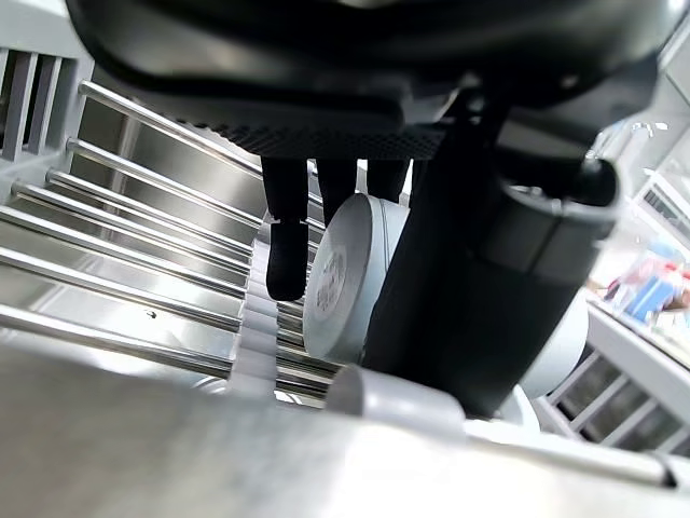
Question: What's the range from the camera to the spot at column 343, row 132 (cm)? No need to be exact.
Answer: 6 centimetres

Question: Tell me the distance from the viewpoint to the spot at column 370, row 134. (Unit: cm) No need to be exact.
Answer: 7 centimetres

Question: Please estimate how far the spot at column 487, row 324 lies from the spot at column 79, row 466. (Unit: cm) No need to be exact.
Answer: 5 centimetres

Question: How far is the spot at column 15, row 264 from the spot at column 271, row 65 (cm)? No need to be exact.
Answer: 11 centimetres

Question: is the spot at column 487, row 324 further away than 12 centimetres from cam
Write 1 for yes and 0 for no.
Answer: 0

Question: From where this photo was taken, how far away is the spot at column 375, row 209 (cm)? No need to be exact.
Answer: 11 centimetres

